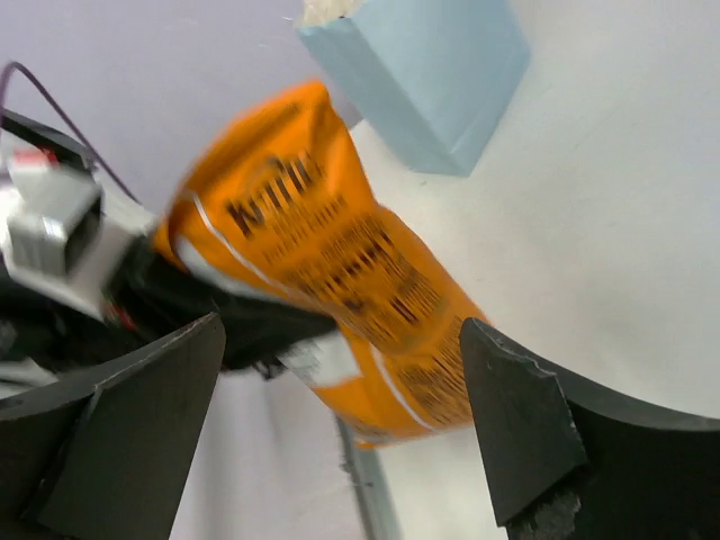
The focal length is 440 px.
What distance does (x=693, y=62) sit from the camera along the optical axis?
48.3 cm

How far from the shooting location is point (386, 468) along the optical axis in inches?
19.42

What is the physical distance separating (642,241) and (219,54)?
683mm

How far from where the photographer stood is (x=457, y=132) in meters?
0.571

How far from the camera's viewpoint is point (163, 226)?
24.0cm

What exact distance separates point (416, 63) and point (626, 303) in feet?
1.097

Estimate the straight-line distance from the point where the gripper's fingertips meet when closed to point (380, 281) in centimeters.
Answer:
8.9

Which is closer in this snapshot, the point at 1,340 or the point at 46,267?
the point at 46,267

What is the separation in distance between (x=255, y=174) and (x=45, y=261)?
11.8cm

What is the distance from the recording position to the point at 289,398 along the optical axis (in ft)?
2.075

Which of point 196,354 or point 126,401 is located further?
point 196,354

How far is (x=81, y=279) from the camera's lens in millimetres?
234

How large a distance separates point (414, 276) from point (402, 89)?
0.328m

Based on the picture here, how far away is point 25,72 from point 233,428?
2.039 ft

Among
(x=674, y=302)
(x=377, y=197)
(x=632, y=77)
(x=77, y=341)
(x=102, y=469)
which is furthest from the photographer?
(x=377, y=197)

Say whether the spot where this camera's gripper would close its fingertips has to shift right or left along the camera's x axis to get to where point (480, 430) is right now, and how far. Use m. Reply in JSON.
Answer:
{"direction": "right", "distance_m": 0.041}

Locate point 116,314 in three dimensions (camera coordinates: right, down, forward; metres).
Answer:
(-0.135, 0.021, 0.243)

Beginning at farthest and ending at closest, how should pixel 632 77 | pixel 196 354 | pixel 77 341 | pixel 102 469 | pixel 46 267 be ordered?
pixel 632 77 > pixel 77 341 > pixel 46 267 > pixel 196 354 > pixel 102 469

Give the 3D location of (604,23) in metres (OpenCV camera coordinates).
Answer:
(0.327, -0.340, 0.583)

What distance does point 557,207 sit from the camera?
0.506 metres

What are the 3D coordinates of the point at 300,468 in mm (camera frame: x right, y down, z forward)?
(-76, 246, 563)

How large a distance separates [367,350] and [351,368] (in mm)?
23

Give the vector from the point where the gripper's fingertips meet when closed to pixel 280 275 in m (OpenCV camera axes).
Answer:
(-0.035, -0.017, 0.081)

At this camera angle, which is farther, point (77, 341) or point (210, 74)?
point (210, 74)

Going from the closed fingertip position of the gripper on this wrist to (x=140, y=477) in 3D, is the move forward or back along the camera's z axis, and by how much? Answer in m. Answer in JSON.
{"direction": "back", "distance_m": 0.058}

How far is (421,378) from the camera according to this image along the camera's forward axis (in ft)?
0.903

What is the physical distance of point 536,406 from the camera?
0.291ft
